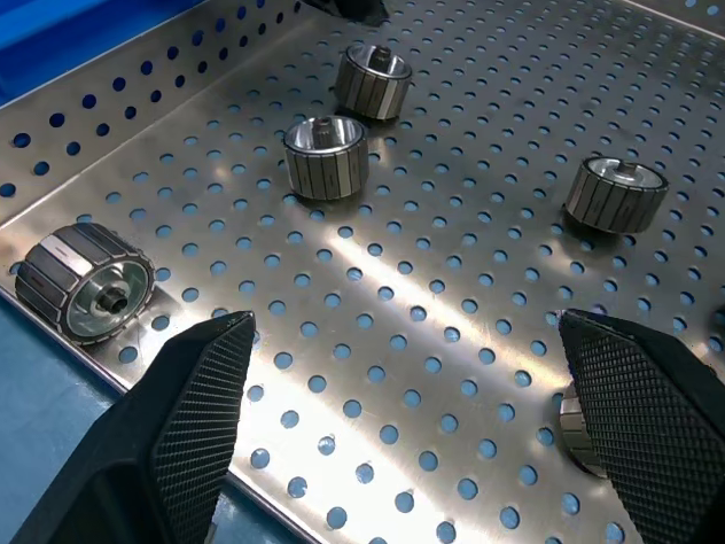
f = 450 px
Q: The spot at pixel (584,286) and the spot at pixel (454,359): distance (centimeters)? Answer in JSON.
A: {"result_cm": 7.4}
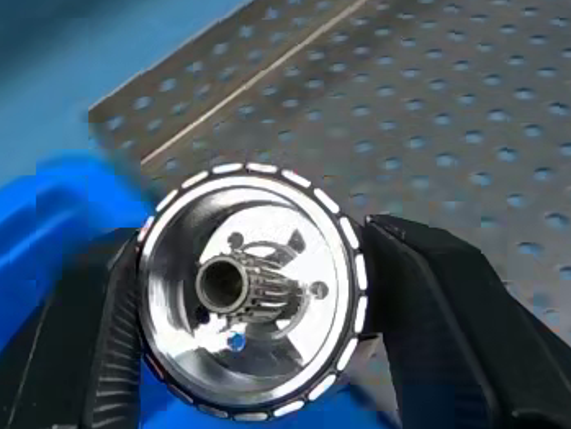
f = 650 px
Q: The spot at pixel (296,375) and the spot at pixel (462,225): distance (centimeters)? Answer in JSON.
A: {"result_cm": 16.8}
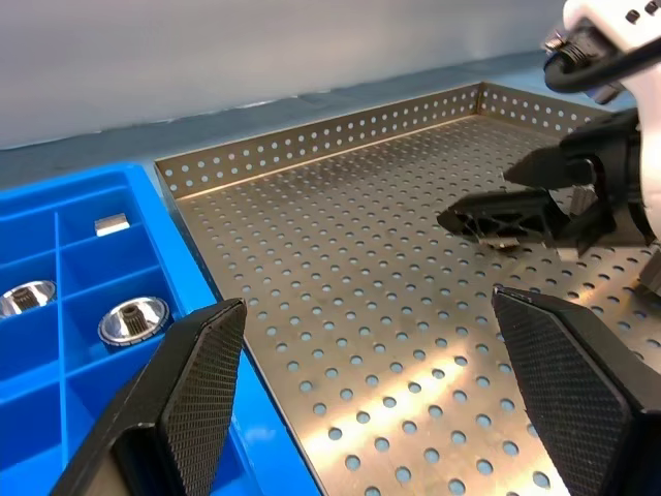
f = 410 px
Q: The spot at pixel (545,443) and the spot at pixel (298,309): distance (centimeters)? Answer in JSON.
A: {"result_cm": 17.3}
